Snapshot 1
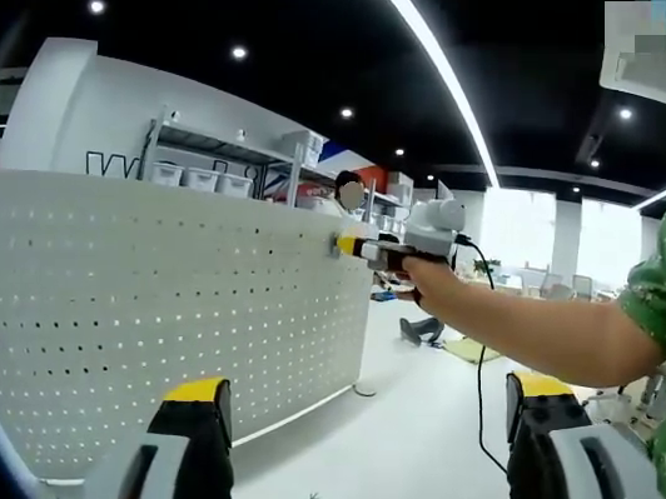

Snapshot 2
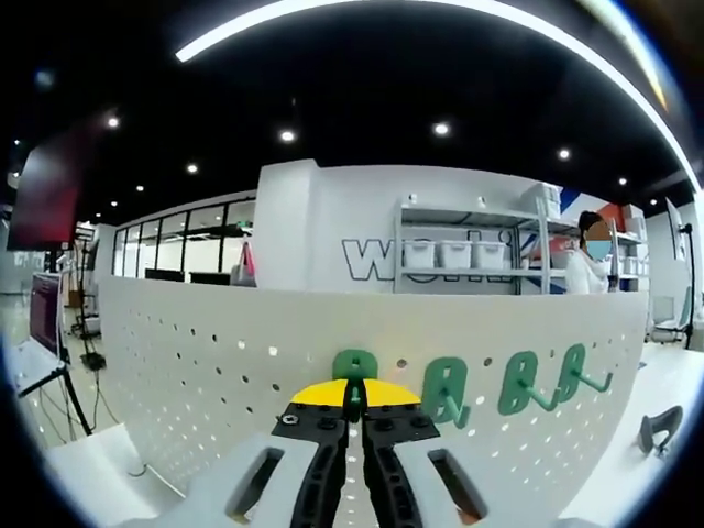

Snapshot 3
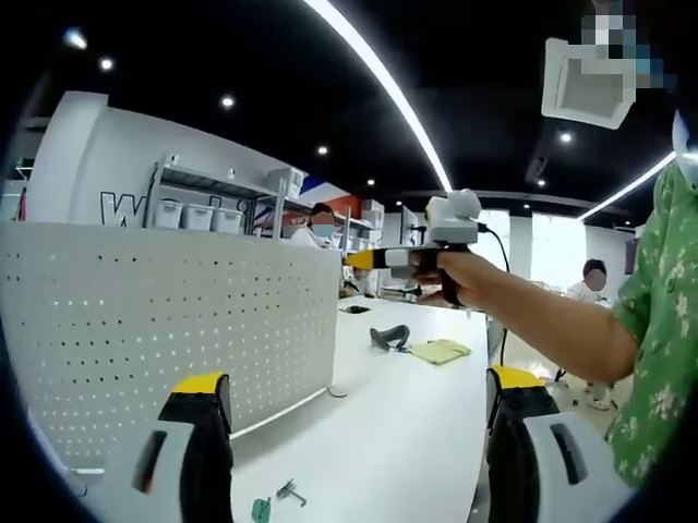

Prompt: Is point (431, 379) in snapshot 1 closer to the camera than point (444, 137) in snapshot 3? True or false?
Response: True

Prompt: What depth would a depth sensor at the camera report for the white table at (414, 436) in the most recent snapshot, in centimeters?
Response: 37.2

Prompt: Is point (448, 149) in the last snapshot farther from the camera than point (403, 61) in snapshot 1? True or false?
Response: True

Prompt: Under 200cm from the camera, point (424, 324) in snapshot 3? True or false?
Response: True

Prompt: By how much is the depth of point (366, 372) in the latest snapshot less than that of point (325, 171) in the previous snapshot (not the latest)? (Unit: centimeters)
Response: 205.0

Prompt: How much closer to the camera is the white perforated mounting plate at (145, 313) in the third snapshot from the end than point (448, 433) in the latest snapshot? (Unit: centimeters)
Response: 14.6

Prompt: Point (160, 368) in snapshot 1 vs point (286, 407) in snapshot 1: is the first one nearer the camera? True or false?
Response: True

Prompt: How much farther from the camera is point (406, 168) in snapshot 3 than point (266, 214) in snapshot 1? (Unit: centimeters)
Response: 373.4

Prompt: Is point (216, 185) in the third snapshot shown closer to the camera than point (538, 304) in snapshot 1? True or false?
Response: False

